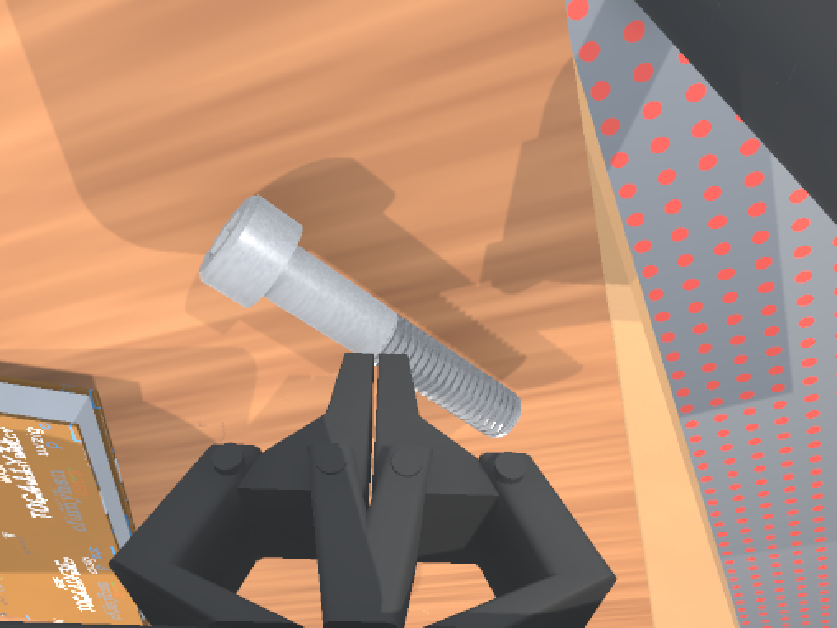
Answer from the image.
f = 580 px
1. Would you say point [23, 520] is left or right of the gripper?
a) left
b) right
a
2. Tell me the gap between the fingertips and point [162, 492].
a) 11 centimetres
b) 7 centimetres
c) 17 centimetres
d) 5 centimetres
a
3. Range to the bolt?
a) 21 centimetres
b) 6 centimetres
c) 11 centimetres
c
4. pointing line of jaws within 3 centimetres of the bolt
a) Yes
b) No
a
